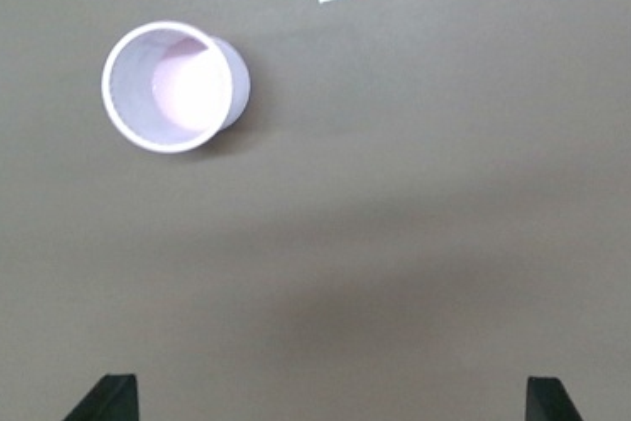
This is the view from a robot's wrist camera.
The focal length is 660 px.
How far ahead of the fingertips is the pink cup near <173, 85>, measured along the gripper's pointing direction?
about 0.380 meters

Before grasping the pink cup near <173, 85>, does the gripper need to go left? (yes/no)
yes

